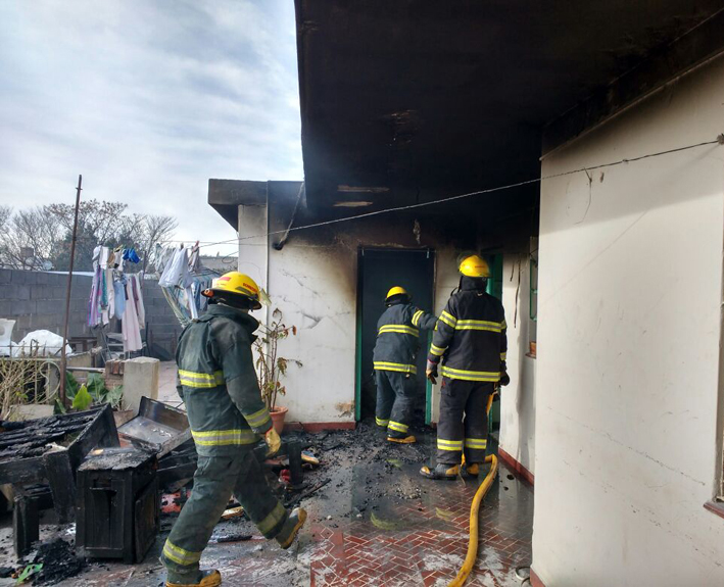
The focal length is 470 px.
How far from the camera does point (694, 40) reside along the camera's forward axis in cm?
190

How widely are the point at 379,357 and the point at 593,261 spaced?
398 centimetres

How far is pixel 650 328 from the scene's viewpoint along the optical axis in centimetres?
213

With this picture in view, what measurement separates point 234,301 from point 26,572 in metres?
2.33

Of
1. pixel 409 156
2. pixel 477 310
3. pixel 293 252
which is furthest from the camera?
pixel 293 252

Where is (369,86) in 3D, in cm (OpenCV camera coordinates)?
(4, -111, 255)

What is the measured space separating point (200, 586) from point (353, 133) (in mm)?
3193

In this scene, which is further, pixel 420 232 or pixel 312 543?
pixel 420 232

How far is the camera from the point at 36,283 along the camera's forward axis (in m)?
10.8

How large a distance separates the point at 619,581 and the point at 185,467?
11.2ft

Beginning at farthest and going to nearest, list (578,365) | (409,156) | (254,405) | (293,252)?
1. (293,252)
2. (409,156)
3. (254,405)
4. (578,365)

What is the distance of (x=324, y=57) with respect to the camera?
2211 millimetres

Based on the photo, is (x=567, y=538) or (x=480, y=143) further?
(x=480, y=143)

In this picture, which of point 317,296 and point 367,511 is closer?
point 367,511

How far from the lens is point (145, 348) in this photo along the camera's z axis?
47.8 ft

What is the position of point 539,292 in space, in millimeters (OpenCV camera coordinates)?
(1200, -7, 3205)

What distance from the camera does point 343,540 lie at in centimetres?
372

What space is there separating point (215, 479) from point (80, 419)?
2546mm

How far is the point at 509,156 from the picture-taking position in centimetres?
388

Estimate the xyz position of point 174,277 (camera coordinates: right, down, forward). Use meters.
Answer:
(-2.83, -0.25, 7.16)

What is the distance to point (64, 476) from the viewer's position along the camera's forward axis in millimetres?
3770

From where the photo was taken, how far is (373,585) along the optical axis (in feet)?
10.3

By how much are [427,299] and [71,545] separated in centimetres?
646
